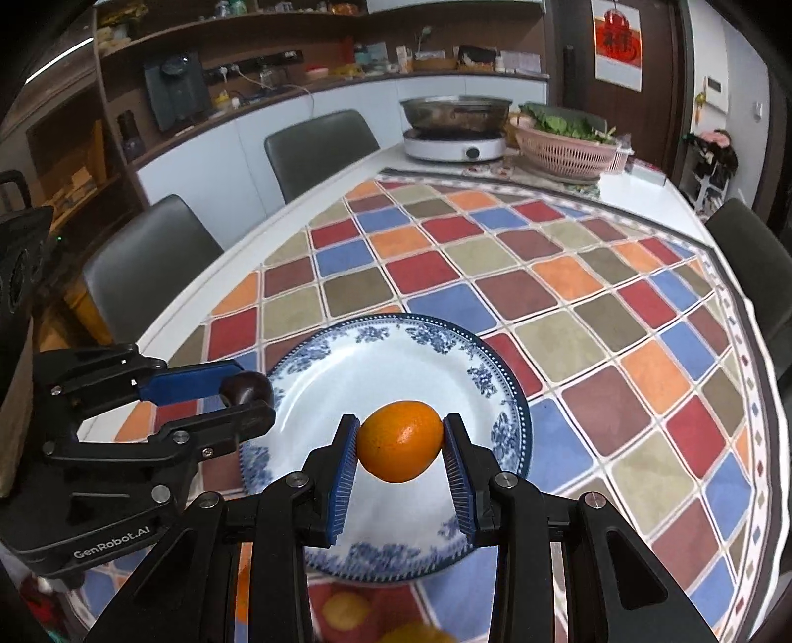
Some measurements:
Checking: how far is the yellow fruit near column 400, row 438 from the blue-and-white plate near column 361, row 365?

154 mm

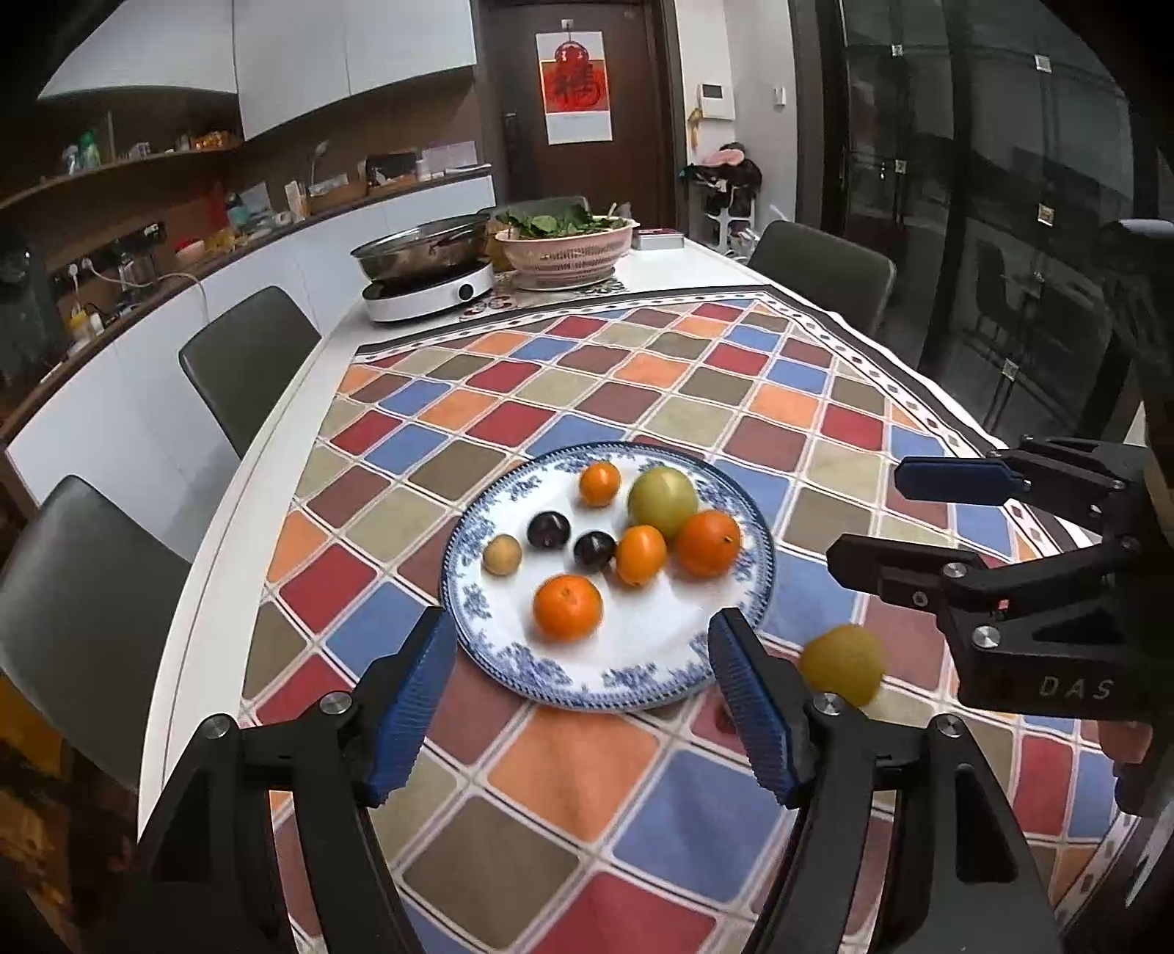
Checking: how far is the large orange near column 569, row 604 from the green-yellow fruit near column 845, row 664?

148 mm

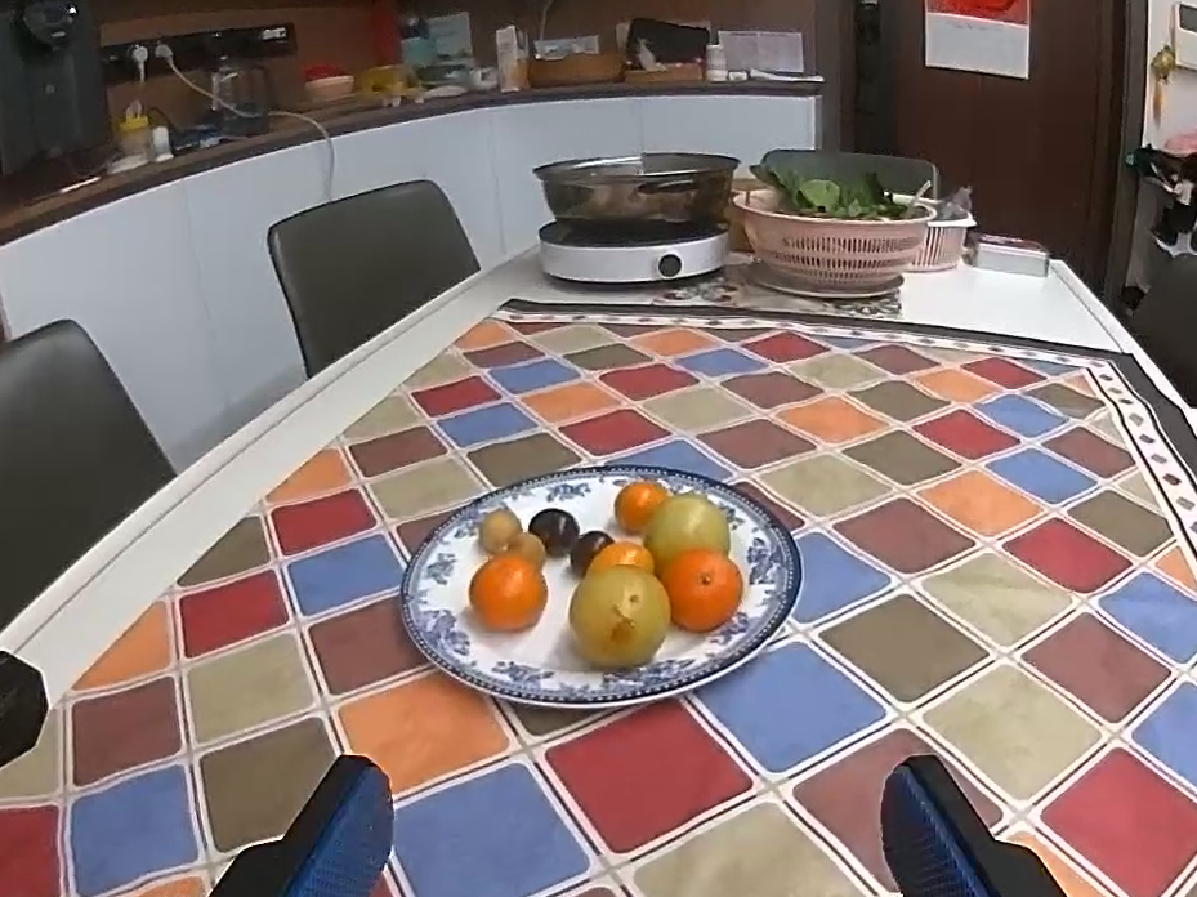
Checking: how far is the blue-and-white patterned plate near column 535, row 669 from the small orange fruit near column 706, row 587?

91 mm

